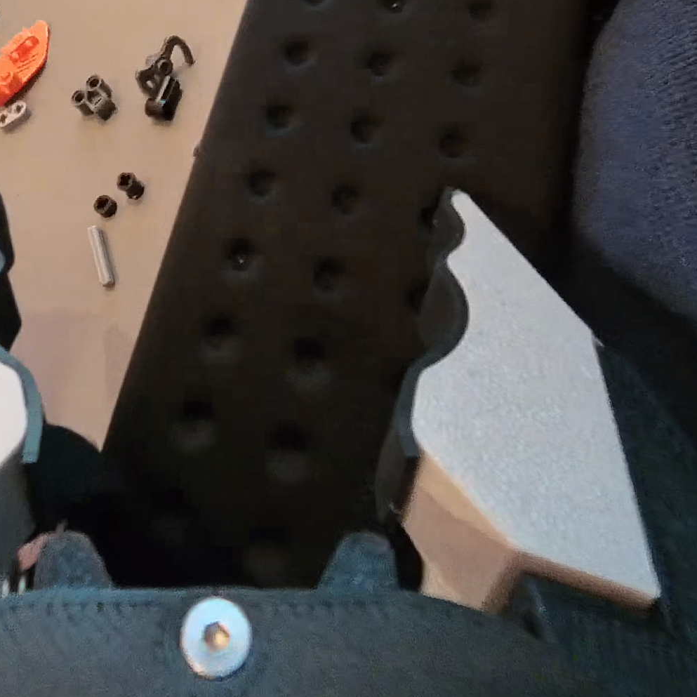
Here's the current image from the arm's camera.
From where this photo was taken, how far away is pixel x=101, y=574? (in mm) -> 58 mm
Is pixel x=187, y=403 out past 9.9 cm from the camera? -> yes
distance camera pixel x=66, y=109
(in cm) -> 19.6 cm
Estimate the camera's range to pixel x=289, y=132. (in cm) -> 15.2 cm
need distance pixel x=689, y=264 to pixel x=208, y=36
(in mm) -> 168 mm
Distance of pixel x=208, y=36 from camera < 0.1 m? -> no
